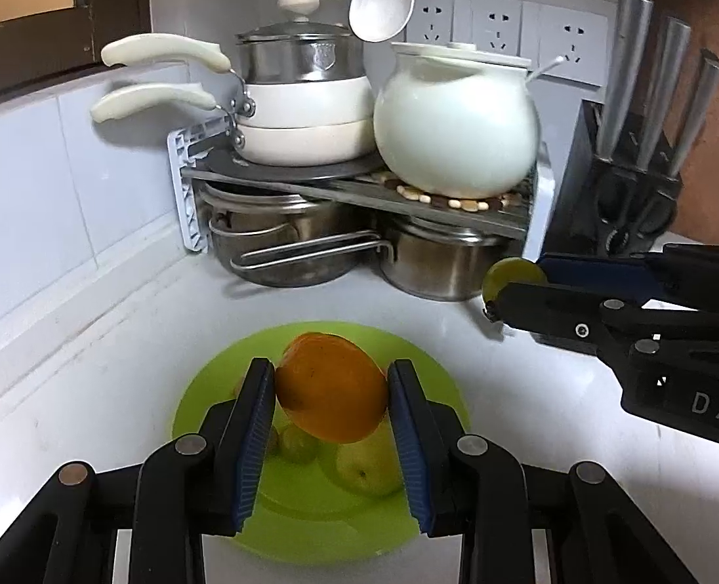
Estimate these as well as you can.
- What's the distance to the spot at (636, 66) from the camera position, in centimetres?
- Looks like 19.3 cm.
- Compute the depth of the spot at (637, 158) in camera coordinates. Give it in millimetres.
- About 246 mm.
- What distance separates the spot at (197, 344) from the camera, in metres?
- The camera is 0.367 m from the spot at (197, 344).
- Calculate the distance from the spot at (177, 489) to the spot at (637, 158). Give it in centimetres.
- About 34.0 cm apart.
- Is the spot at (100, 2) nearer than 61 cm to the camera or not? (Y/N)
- Y
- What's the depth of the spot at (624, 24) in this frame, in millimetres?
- It's about 173 mm away.
